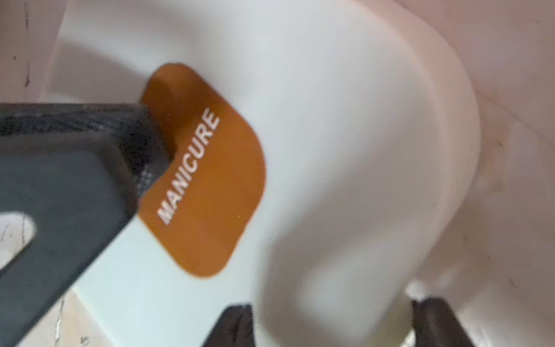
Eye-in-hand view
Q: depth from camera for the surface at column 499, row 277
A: about 4 in
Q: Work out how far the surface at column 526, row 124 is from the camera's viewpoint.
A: about 4 in
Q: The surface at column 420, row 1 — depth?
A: about 4 in
